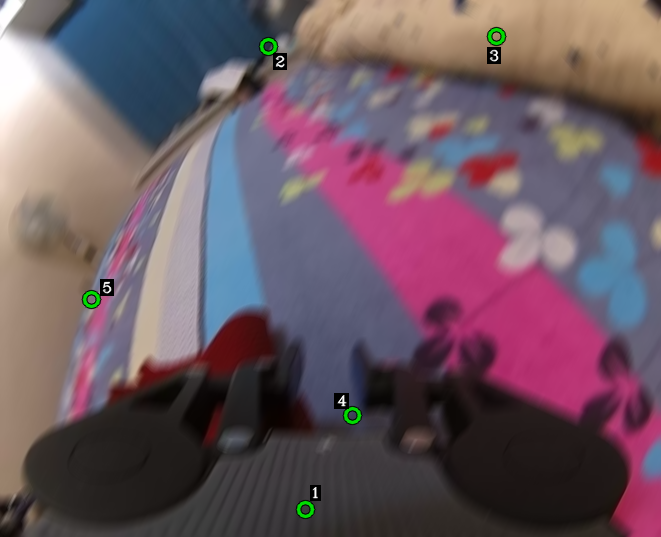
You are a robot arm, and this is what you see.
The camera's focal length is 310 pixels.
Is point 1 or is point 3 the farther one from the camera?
point 3

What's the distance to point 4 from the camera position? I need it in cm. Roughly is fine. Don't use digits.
twenty-one centimetres

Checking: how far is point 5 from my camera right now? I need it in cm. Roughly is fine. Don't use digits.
eighty-six centimetres

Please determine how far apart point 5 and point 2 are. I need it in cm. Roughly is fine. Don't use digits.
two hundred nineteen centimetres

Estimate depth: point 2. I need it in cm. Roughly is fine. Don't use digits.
one hundred ninety centimetres

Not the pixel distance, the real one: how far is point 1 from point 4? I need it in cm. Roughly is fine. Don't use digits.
eighteen centimetres

